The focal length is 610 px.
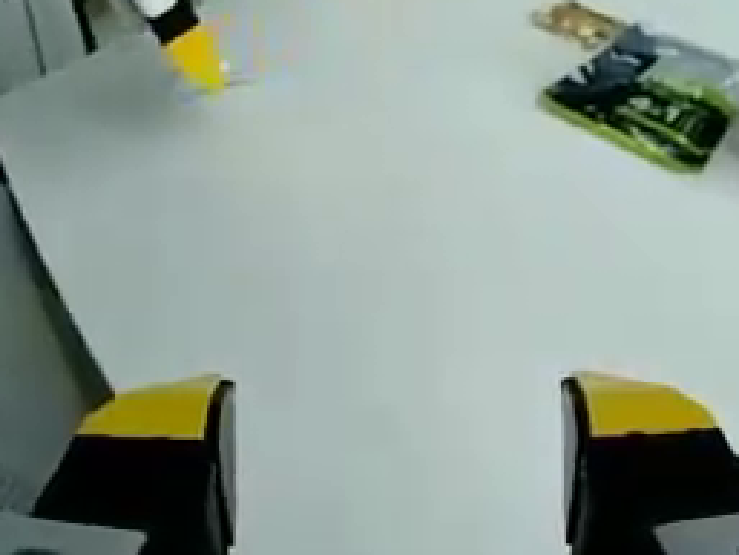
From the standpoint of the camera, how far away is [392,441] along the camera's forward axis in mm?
227

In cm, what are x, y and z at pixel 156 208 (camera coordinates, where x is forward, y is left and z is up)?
(31.7, 11.6, 3.3)

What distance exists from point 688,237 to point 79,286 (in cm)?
30.6

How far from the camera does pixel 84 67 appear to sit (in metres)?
0.426

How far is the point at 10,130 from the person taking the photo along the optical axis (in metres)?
0.376

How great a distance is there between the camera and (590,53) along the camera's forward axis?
0.397 meters

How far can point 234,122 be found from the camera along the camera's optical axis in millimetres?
365

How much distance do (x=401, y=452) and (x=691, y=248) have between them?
0.172 m

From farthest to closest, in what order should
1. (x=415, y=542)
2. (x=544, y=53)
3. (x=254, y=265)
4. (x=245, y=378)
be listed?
(x=544, y=53) → (x=254, y=265) → (x=245, y=378) → (x=415, y=542)

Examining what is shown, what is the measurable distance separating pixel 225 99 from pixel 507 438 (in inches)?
11.03

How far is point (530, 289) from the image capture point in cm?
26.9

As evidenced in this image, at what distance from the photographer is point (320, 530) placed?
0.674 ft

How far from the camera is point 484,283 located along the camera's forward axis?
0.273 m

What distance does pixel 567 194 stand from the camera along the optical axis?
305 millimetres

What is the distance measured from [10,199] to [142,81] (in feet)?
0.433

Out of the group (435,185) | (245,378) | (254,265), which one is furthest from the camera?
(435,185)

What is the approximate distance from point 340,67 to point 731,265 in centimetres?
28.1

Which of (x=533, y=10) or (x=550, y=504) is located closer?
(x=550, y=504)

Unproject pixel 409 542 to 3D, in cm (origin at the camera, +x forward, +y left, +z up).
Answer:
(20.1, -1.3, -9.5)

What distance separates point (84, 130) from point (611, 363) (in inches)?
13.51

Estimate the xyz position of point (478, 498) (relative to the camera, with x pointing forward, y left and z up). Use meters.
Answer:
(0.209, -0.038, -0.082)

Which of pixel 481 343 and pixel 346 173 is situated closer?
pixel 481 343

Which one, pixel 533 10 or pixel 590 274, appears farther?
pixel 533 10
